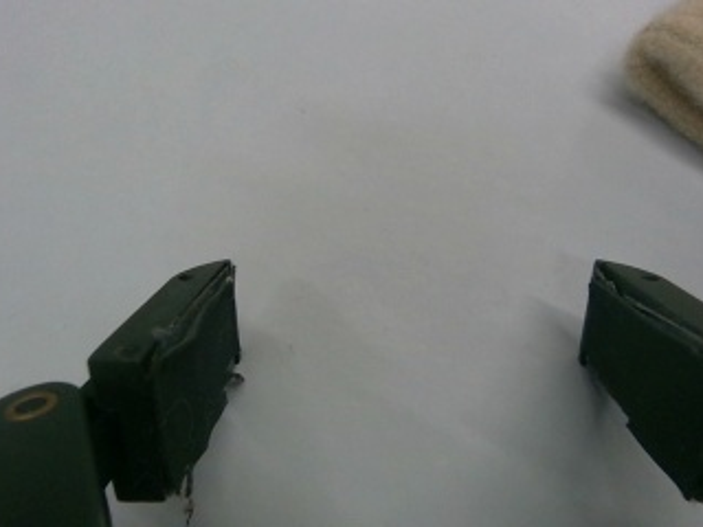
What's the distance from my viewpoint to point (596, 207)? 125 millimeters.
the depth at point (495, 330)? About 109 millimeters.
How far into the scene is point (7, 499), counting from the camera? Depth: 49 millimeters.
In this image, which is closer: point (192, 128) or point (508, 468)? Point (508, 468), by the look of it.
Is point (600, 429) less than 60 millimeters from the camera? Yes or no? no
